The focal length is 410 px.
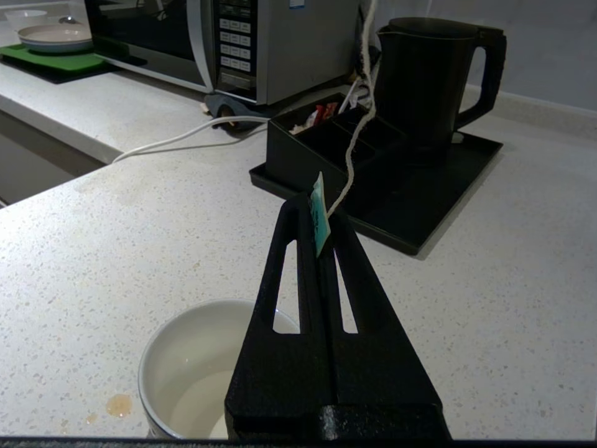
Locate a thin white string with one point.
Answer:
[350,166]

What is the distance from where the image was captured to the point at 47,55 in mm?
919

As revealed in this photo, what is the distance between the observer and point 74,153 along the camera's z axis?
2.284 feet

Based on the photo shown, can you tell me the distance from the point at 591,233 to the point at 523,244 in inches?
3.91

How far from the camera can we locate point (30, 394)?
0.279 metres

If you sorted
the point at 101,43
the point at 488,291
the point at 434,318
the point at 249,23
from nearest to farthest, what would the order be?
the point at 434,318
the point at 488,291
the point at 249,23
the point at 101,43

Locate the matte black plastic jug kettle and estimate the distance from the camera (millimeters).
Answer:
[430,78], 540 millimeters

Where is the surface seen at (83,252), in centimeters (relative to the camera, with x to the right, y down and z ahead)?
(-22.5, 3.0, 40.7)

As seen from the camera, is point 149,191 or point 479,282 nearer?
point 479,282

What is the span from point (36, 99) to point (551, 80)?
100.0 centimetres

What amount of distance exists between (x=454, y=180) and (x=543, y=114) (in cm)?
37.7

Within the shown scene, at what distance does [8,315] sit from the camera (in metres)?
0.335

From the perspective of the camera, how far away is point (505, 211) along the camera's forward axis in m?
0.531

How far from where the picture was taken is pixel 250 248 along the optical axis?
433mm

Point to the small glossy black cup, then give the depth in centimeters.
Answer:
(201,366), 23.0 centimeters

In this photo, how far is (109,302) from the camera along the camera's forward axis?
359mm

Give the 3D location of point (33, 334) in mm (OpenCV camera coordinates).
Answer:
(-222, 92, 321)

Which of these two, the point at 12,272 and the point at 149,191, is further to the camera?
the point at 149,191

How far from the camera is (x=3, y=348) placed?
307 mm

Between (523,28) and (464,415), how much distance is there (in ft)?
2.569
